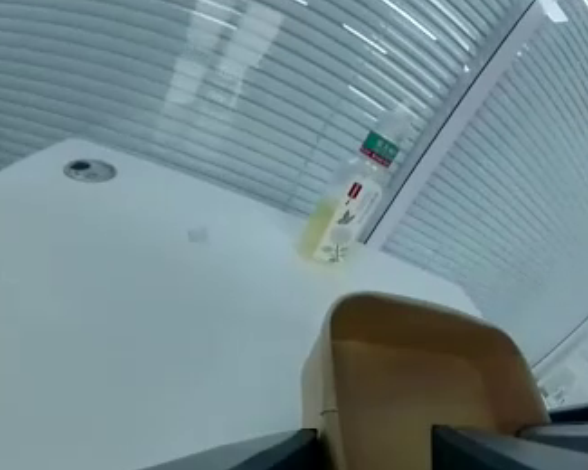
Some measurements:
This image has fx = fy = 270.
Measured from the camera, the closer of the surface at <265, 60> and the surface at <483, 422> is the surface at <483, 422>.
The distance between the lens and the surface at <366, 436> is 10.0 cm.
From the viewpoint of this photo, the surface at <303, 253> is 35.3 cm away.
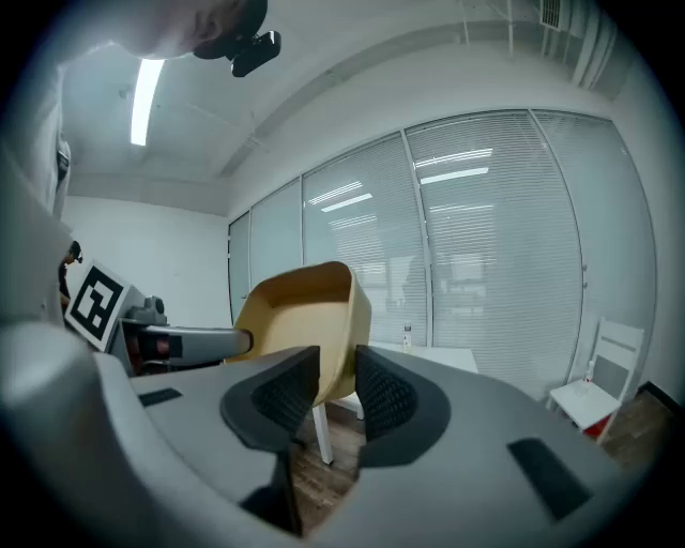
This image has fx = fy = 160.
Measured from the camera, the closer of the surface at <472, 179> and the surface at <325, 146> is the surface at <472, 179>.
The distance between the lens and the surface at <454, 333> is 86.3 cm.
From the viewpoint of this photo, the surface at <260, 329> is 18.0 cm away.
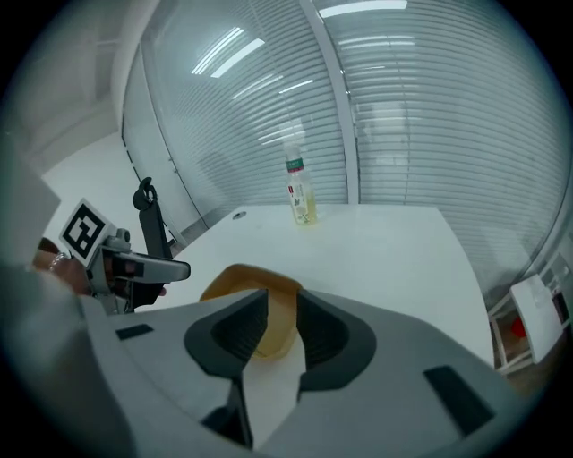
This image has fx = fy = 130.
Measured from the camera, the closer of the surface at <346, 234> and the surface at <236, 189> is the surface at <346, 234>.
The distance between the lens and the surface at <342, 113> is 26.7 cm.
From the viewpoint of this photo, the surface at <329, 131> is 33.6 cm away.
